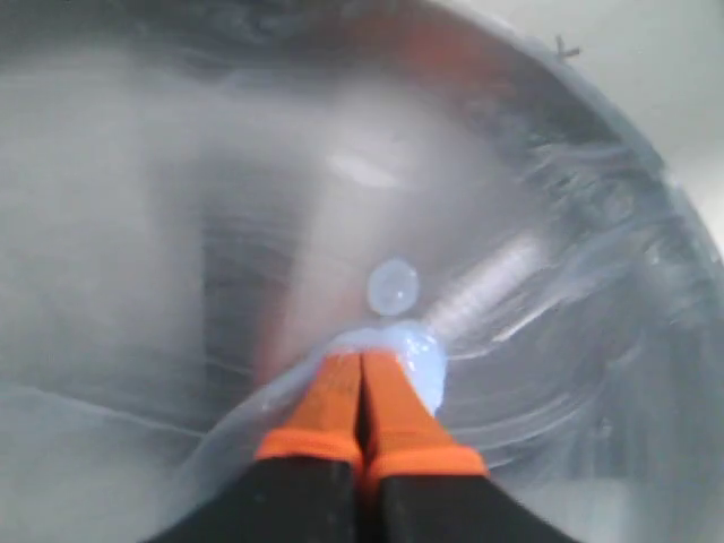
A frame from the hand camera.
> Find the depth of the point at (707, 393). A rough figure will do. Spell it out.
Five inches.
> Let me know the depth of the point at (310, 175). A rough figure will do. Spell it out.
Five inches.
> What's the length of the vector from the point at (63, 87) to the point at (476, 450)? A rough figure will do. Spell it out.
Five inches.
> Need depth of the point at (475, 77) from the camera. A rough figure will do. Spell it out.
Five inches.
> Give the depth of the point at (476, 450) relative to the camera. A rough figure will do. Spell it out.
Five inches.
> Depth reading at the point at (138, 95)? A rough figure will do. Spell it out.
Four inches.
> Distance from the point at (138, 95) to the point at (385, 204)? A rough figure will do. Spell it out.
Two inches.
